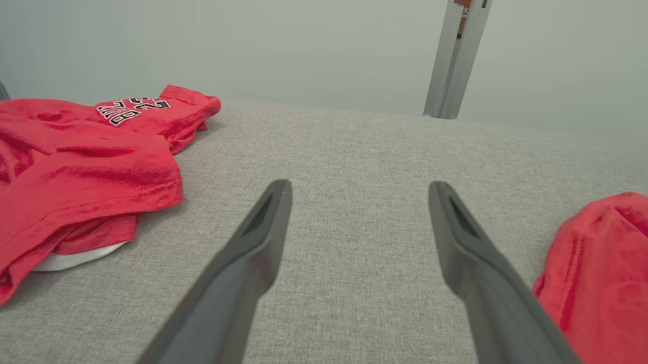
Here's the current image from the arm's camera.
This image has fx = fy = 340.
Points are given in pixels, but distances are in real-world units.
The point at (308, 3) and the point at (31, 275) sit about 58.7 cm from each other.
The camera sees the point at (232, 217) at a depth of 24.9 cm.
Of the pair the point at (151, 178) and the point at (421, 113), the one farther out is the point at (421, 113).
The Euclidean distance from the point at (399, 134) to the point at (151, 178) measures 24.9 cm.
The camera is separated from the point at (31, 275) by 21.0 cm.
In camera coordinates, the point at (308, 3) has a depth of 62.3 cm.
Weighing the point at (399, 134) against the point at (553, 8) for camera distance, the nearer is the point at (399, 134).
